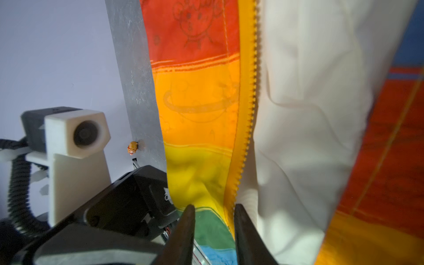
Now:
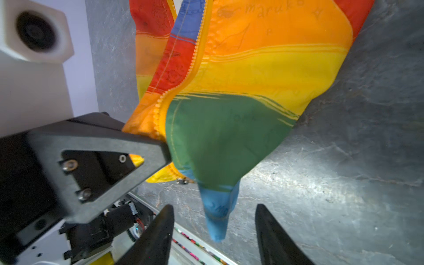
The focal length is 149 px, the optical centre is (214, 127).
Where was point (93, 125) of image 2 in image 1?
moved
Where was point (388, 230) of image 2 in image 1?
out of view
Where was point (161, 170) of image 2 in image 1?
moved
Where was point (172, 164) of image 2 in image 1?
moved
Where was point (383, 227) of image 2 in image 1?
out of view
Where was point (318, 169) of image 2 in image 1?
out of view
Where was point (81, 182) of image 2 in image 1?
moved
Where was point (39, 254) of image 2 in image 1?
out of view
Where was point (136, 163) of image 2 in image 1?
moved
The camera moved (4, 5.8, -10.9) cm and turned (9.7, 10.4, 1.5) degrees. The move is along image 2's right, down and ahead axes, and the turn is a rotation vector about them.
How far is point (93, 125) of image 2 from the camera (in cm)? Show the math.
Match in image 1: it moved, so can't triangulate
Depth by eye ≈ 10.6 cm
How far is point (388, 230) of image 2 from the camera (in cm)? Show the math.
Match in image 1: out of view, so can't triangulate
Depth by eye ≈ 11.8 cm
